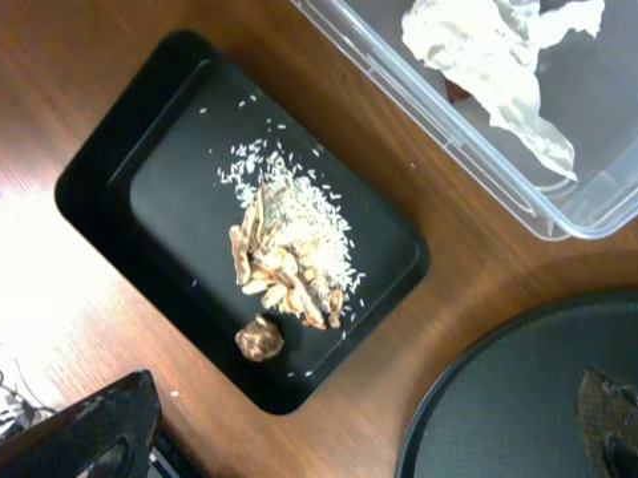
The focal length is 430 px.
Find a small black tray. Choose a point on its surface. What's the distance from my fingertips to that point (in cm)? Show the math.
Where the fingertips would meet: pixel (368, 392), depth ≈ 9.5 cm
Small black tray: pixel (145, 199), depth ≈ 38.1 cm
Forward = object depth − fingertip depth = 38.1 − 9.5 = 28.6 cm
Right of the fingertips ≈ -20.1 cm
Down from the fingertips ≈ -6.9 cm
Distance = √(forward² + right² + down²) = √(28.6² + (-20.1)² + (-6.9)²) = 35.6 cm
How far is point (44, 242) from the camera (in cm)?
40.1
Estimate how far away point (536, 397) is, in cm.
34.5
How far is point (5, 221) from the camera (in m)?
0.405
